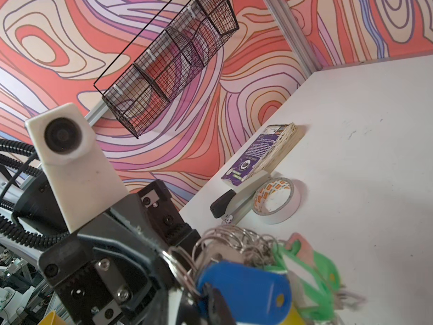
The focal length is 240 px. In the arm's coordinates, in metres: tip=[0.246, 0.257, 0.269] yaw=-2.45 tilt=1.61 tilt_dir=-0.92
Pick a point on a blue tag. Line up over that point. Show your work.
Blue tag: at (248, 297)
Going straight down, the gripper lands at: (181, 302)
Error right in the image ≈ 0.018 m
Error up in the image ≈ 0.007 m
Image right, in the arm's axes = (cos(yaw), sin(yaw)) = (cos(-2.45), sin(-2.45)) = (-0.770, -0.638)
Image up, in the arm's axes = (-sin(yaw), cos(yaw)) = (0.638, -0.770)
Move = error right × image right + error up × image up = 0.018 × (-0.770, -0.638) + 0.007 × (0.638, -0.770) = (-0.009, -0.017) m
Target = tip + move = (0.246, 0.257) + (-0.009, -0.017) = (0.237, 0.240) m
Distance to move = √((-0.009)² + (-0.017)²) = 0.019 m
Lined up already (within 0.02 m)? 0.019 < 0.02, so yes
